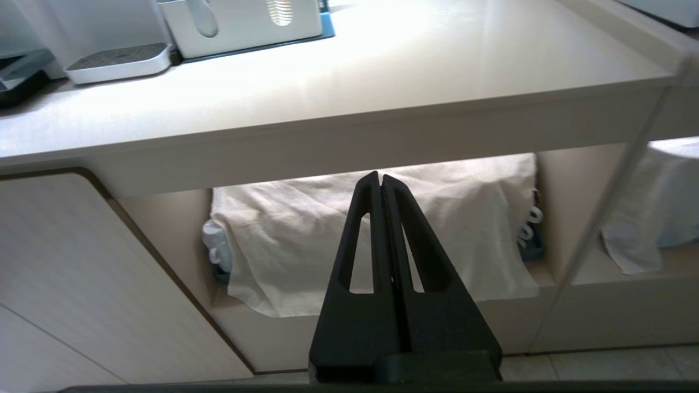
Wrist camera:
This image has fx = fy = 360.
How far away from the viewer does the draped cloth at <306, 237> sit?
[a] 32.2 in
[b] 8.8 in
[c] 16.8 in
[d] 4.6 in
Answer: a
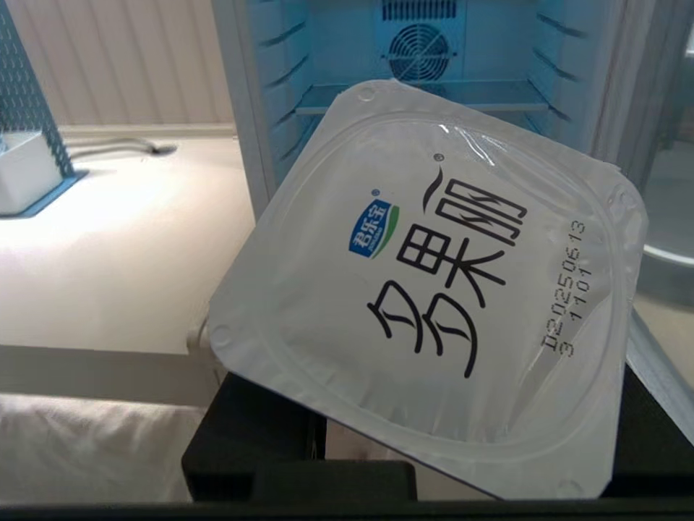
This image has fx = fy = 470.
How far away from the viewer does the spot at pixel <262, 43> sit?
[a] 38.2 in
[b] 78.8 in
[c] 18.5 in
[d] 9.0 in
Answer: c
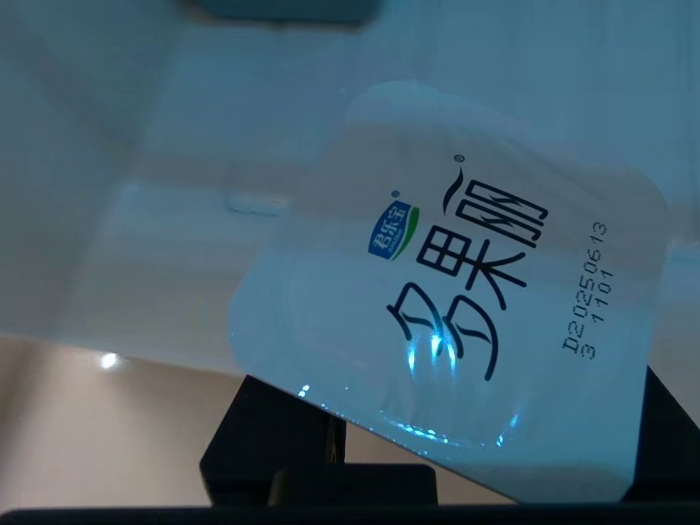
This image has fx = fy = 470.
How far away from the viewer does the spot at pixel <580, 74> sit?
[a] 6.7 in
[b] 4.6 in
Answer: a
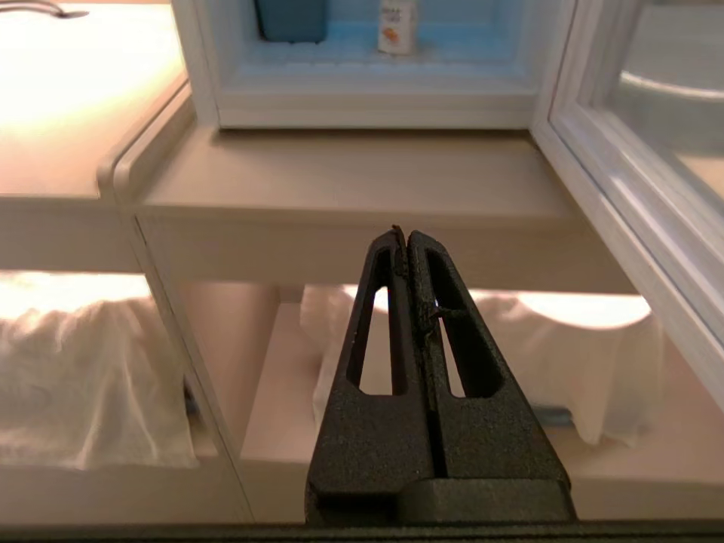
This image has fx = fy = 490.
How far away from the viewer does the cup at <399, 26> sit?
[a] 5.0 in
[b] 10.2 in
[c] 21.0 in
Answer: c
